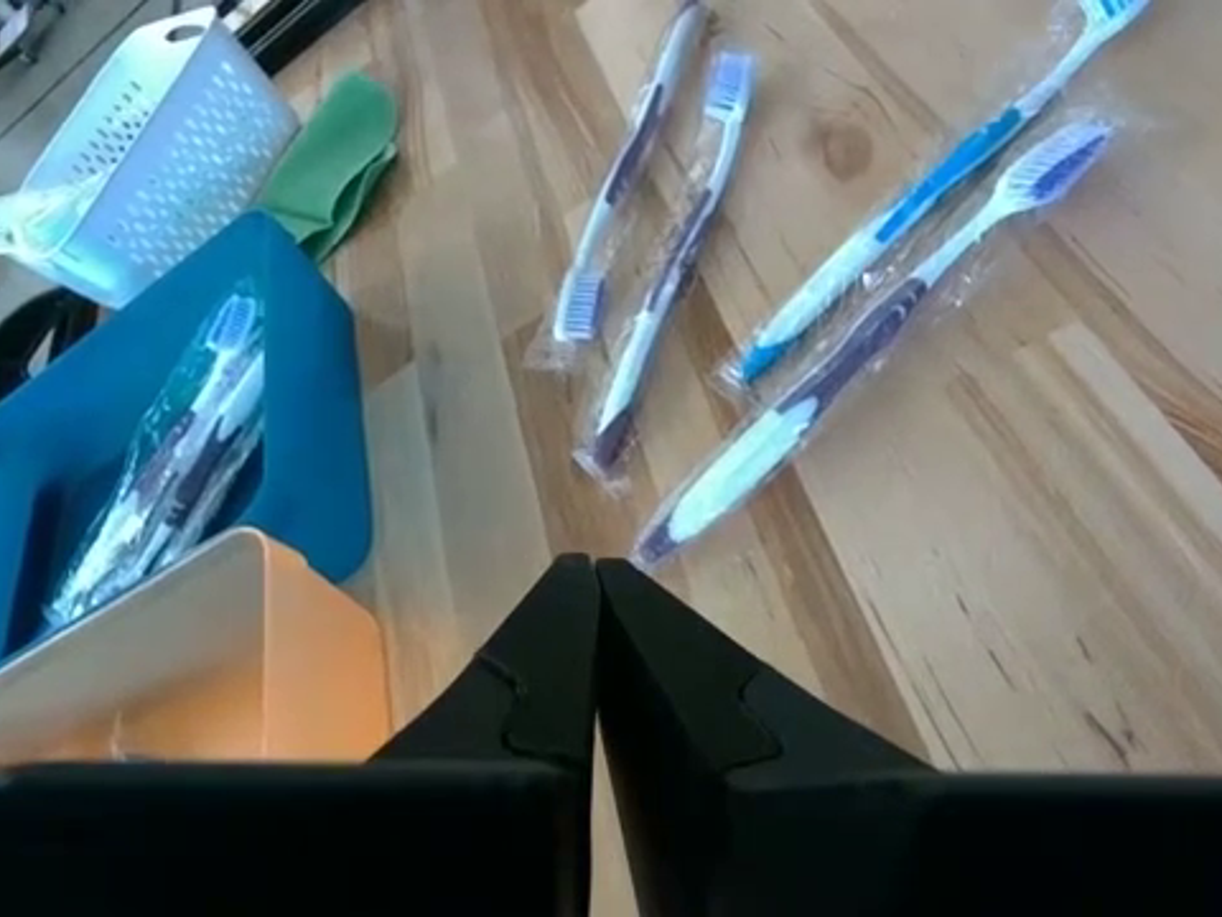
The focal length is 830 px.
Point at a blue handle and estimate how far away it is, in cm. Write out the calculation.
Position in the image: (978, 149)
Edge pixels: (876, 237), (1020, 112)
Apparent size = sqrt((1020 - 876)**2 + (237 - 112)**2) = 191 px
Real size ~ 6.0 cm
Distance = focal length * real size / apparent size = 830 * 6.0 / 191 = 26.1 cm
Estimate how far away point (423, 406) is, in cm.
36.8
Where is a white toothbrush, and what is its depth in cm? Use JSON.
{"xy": [729, 90], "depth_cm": 33.0}
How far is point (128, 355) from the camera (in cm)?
44.6
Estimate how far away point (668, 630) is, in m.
0.082
